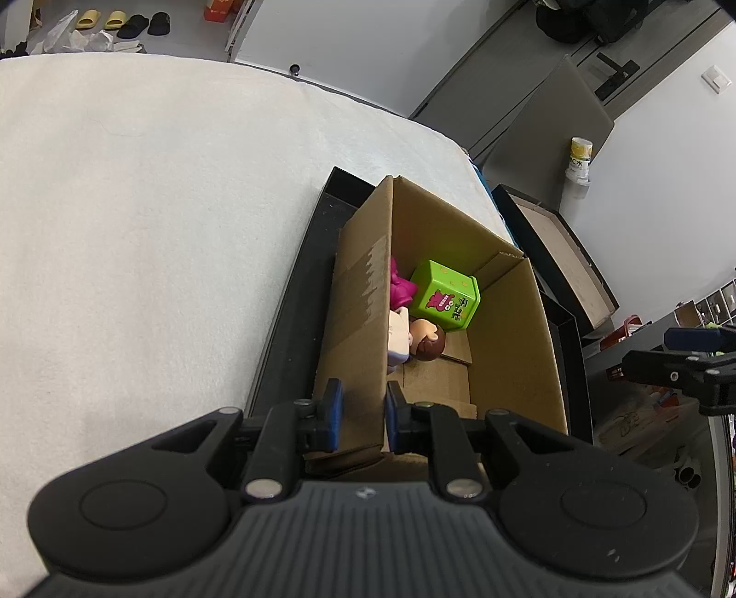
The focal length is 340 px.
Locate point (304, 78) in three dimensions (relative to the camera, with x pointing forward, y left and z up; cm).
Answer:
(126.4, 26.5, 101.7)

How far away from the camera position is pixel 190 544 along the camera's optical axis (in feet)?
0.14

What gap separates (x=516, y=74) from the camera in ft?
3.44

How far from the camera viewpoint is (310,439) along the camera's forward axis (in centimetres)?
9.6

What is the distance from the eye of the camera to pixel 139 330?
19.2 centimetres

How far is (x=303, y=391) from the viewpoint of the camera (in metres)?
0.22

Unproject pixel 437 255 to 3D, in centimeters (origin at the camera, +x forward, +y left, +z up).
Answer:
(29.9, -6.5, 4.6)

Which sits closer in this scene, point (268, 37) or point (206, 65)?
point (206, 65)

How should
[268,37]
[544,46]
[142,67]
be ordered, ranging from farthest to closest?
[268,37]
[544,46]
[142,67]

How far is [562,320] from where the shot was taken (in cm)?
48.1

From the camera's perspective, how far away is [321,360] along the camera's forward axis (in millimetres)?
219

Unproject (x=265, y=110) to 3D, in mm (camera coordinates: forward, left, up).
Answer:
(371, 124, 249)

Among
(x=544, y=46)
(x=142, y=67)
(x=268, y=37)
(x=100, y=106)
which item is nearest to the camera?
(x=100, y=106)

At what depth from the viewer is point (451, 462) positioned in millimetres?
69

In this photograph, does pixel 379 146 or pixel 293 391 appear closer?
pixel 293 391

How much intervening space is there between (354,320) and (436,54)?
1618mm

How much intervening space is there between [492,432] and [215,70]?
1.681 ft

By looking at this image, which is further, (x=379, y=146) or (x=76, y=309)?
(x=379, y=146)

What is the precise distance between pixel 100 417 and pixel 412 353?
0.744 ft

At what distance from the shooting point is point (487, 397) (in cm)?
27.4

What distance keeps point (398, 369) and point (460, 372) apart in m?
0.07

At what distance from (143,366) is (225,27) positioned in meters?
2.06

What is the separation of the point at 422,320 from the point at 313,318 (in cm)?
8.5
